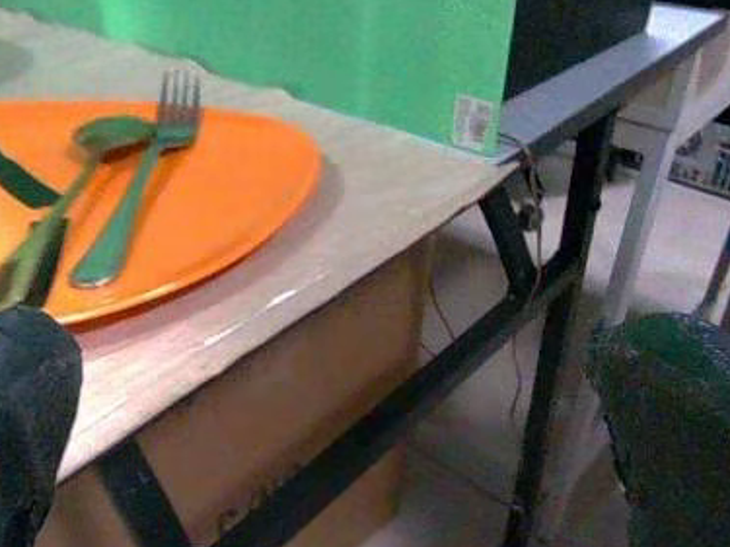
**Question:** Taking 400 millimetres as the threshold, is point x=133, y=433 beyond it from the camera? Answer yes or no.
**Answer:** no

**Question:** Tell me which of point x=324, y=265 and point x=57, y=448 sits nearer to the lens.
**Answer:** point x=57, y=448

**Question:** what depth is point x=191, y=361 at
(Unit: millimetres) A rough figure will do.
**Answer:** 278 millimetres

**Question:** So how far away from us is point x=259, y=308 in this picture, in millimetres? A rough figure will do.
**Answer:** 308 millimetres

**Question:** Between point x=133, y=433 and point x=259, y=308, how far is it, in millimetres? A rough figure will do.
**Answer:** 78 millimetres

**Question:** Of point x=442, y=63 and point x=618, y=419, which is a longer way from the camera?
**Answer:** point x=442, y=63

